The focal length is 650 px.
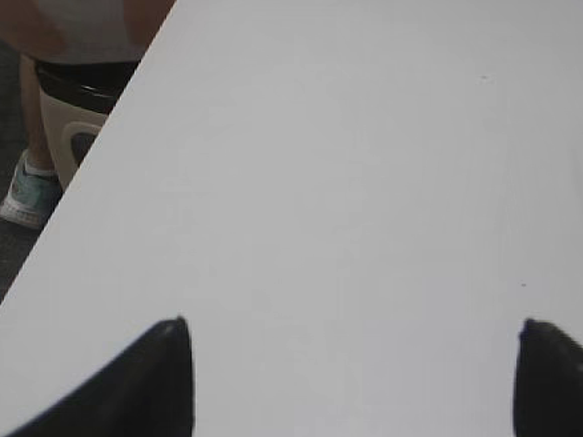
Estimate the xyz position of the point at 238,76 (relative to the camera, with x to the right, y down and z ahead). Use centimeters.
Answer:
(-4.7, -12.7, 58.6)

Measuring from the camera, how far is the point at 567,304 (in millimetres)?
403

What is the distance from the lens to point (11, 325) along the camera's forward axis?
0.426m

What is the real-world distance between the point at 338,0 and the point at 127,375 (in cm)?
62.1

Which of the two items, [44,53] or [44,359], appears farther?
[44,53]

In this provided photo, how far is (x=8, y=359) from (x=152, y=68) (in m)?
0.294

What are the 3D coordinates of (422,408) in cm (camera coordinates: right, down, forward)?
(7.4, 10.7, 36.8)

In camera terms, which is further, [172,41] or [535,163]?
[172,41]

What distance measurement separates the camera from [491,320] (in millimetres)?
401

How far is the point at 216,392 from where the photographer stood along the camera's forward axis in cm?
38.5

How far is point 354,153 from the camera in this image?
0.511 meters

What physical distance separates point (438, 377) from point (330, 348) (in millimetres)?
66

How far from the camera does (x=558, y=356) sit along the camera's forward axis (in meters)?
0.099

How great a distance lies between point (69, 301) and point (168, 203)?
9.7 cm

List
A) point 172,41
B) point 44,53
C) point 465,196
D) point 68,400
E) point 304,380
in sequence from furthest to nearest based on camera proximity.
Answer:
1. point 44,53
2. point 172,41
3. point 465,196
4. point 304,380
5. point 68,400

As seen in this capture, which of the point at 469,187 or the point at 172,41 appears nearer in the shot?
the point at 469,187

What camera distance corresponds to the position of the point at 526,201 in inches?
18.31

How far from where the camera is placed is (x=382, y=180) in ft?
1.605

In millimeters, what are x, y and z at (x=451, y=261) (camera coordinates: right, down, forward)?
(108, 29, 433)

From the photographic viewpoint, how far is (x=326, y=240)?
45.4 cm

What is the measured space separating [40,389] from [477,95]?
397 millimetres

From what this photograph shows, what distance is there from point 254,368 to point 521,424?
0.958ft

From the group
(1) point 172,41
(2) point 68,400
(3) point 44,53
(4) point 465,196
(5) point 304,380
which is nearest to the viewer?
(2) point 68,400
